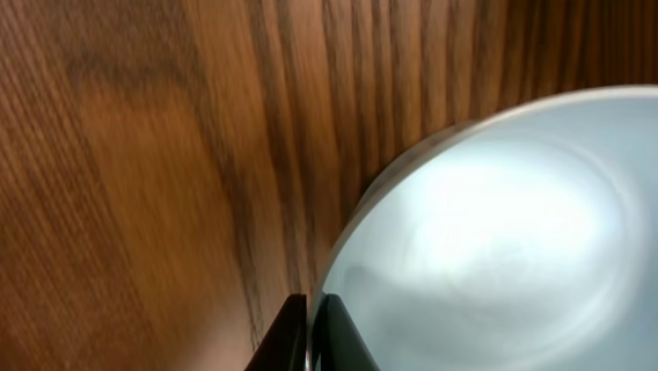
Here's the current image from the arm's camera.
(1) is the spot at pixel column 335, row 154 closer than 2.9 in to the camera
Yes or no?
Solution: No.
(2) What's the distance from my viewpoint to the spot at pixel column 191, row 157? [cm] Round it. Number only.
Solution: 12
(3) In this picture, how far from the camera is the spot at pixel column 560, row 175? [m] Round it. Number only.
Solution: 0.11
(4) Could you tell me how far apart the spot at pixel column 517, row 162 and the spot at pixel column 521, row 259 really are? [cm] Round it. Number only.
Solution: 3
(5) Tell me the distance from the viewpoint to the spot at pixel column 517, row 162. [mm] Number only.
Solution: 111
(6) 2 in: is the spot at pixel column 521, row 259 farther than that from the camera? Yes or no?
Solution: Yes.
